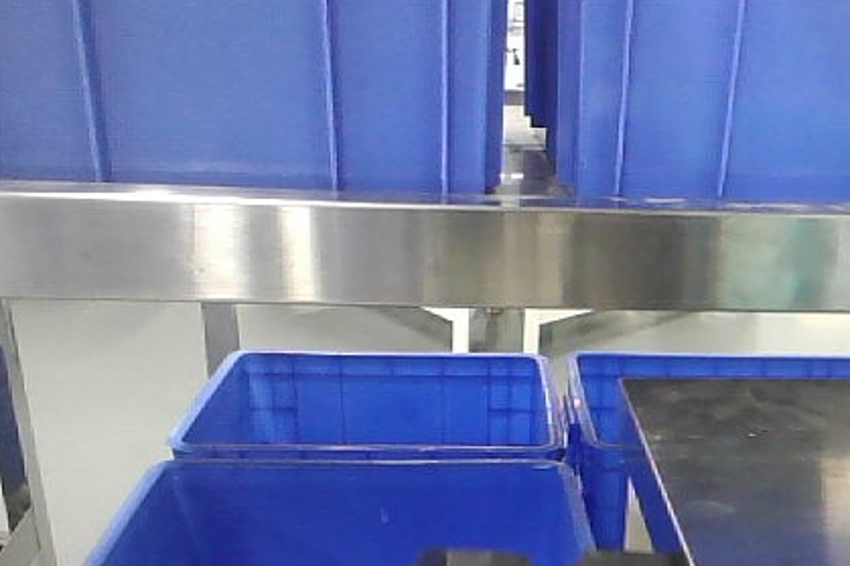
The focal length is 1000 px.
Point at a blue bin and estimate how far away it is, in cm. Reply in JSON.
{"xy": [272, 404], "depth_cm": 135.9}
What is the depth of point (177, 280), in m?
0.563
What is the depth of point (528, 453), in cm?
110.6
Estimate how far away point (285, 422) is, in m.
1.365
